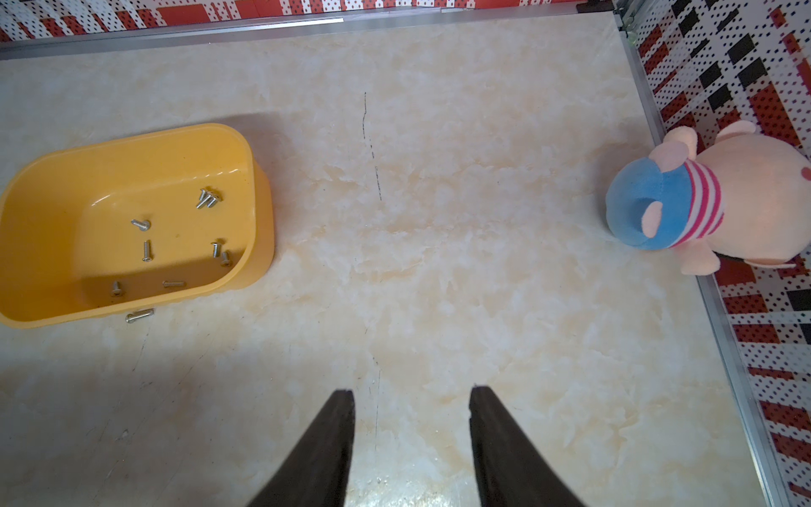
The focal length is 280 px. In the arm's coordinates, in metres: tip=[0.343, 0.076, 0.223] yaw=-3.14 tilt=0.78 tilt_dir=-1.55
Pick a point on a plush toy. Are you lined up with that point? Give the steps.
Plush toy: pixel (710, 197)
Spot straight below the gripper: (412, 370)
Error right in the image ≈ 0.272 m
Error up in the image ≈ 0.146 m
Image right, in the arm's axes = (cos(yaw), sin(yaw)) = (cos(-3.14), sin(-3.14)) = (-1.000, -0.002)
Image up, in the arm's axes = (-sin(yaw), cos(yaw)) = (0.002, -1.000)
Move = error right × image right + error up × image up = 0.272 × (-1.000, -0.002) + 0.146 × (0.002, -1.000) = (-0.272, -0.147) m
New position = tip + move = (0.343, 0.076) + (-0.272, -0.147) = (0.071, -0.071) m
Distance to move = √((-0.272)² + (-0.147)²) = 0.309 m
Lined up (within 0.02 m)? 0.309 ≥ 0.02, so no
